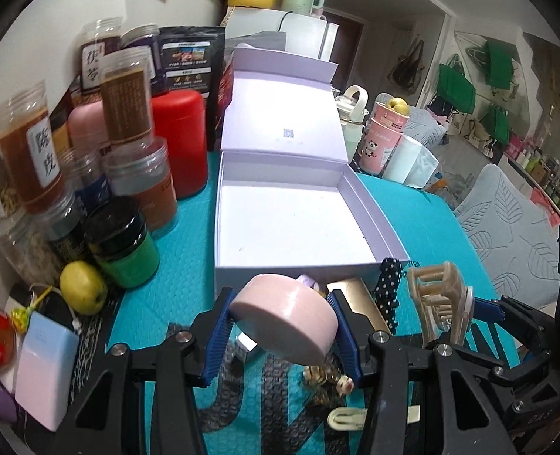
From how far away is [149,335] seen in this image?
0.179m

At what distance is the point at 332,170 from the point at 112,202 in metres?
0.351

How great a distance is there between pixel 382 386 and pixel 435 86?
2.216 metres

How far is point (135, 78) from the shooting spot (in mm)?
156

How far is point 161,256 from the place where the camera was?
248 mm

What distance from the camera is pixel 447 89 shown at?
3.958ft

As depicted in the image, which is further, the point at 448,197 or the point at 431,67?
the point at 448,197

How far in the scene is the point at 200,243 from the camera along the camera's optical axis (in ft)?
0.902

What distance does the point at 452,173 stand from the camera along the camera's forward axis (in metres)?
1.723

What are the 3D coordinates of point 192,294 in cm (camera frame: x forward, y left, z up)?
(22.4, 9.4, -7.1)

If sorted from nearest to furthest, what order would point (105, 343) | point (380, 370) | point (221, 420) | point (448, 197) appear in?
point (380, 370) < point (221, 420) < point (105, 343) < point (448, 197)

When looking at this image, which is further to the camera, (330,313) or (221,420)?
(221,420)

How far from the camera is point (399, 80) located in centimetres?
166.9

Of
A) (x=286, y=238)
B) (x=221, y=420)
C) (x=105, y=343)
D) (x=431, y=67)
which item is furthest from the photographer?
(x=431, y=67)

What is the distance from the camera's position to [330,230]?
1.100ft

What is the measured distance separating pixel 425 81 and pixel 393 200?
183.5 cm

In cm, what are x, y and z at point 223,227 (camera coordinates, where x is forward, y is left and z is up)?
(29.7, 7.6, 0.0)

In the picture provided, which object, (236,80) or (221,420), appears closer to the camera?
(221,420)

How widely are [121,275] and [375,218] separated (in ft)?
1.098

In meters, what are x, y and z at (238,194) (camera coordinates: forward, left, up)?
(0.355, 0.066, 0.053)

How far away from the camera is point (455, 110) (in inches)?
54.12

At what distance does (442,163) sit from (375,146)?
1.912 meters

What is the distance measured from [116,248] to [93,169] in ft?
0.352
